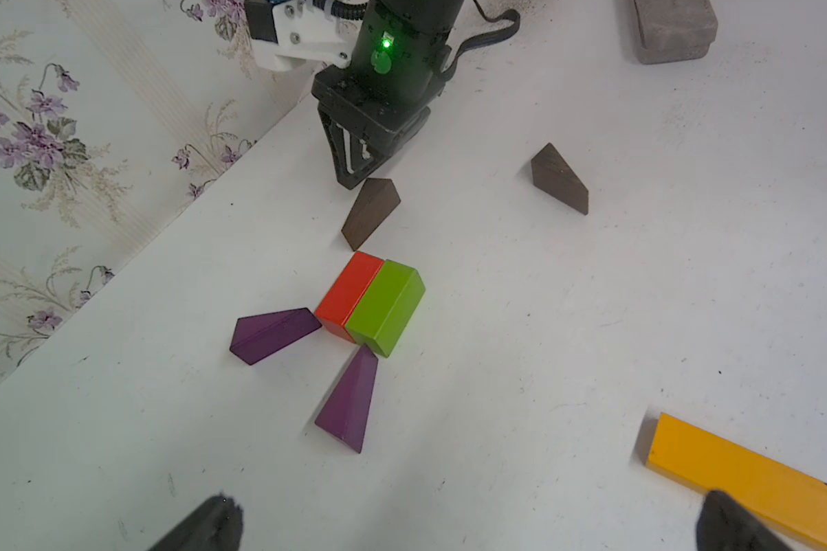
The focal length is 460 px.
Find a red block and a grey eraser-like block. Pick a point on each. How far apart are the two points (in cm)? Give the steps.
Red block: at (349, 287), depth ≈ 35.5 cm
Grey eraser-like block: at (675, 12), depth ≈ 46.6 cm
Gap in the image plane ≈ 39.1 cm
Depth gap = 46.6 - 35.5 = 11.1 cm
Total distance = sqrt(gap in the image plane^2 + depth gap^2) = sqrt(39.1^2 + 11.1^2) = 40.6 cm
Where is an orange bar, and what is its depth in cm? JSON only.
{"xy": [799, 505], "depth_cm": 23.8}
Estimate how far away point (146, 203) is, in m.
0.500
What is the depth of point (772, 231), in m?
0.344
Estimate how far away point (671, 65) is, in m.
0.472
